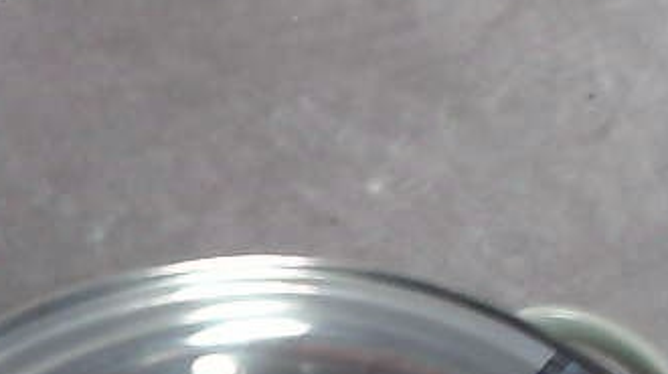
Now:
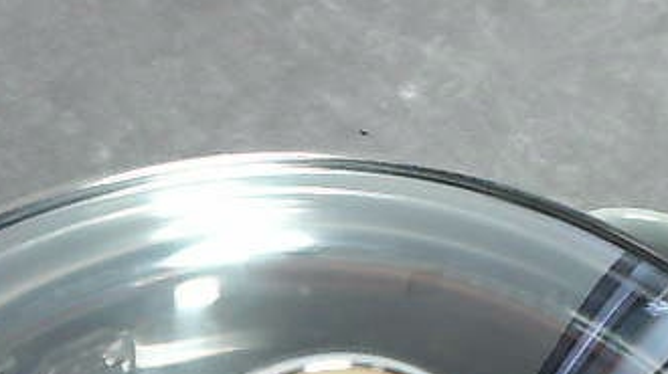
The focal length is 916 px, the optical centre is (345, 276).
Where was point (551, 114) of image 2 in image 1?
[502, 210]
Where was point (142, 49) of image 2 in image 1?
[135, 140]
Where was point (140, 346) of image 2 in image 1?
out of view
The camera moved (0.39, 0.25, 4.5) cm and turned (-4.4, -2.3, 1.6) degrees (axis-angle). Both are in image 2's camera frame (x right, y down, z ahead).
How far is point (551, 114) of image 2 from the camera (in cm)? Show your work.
In image 1: (502, 210)
Lens distortion: small
Without the rotation = (502, 210) rotated by (4.4, 2.3, -1.6) degrees = (539, 133)
Disparity in y = 133 - 114 = 19 px
Pixels from centre = 133 - 276 = -143 px
Depth = (focal length * move down - pixels from centre * move ahead) / disparity = (916 * 0.25 - (-143) * 4.5) / 19 = (229 - (-643.5)) / 19 = 872.5 / 19 = 45.9 cm
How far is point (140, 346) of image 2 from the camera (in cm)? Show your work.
In image 1: out of view, so can't triangulate
Estimated depth: about 18.0 cm
